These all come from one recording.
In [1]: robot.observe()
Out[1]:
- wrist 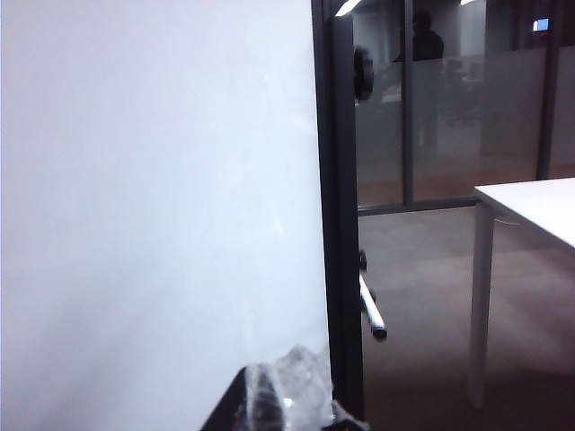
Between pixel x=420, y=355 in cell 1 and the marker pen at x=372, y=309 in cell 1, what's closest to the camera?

The marker pen at x=372, y=309 in cell 1.

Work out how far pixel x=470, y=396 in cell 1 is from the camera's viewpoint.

1.418 m.

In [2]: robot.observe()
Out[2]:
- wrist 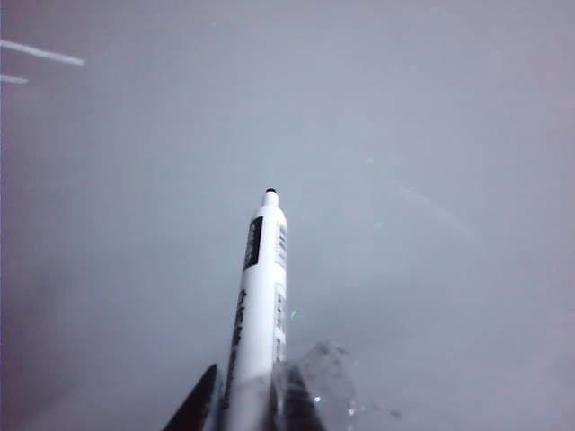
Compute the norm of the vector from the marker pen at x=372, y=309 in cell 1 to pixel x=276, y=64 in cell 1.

0.281 m.

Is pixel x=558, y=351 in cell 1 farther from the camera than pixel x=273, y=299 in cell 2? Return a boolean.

True

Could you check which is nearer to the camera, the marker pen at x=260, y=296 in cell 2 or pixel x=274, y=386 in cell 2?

Pixel x=274, y=386 in cell 2.

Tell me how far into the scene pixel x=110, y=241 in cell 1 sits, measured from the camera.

0.437 m.

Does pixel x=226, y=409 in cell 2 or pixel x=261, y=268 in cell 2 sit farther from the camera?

Pixel x=261, y=268 in cell 2.

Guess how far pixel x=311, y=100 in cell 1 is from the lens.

0.415 m.

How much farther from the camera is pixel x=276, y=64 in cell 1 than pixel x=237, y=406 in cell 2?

0.315 m.

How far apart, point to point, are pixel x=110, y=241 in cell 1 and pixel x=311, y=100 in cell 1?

0.258 m.

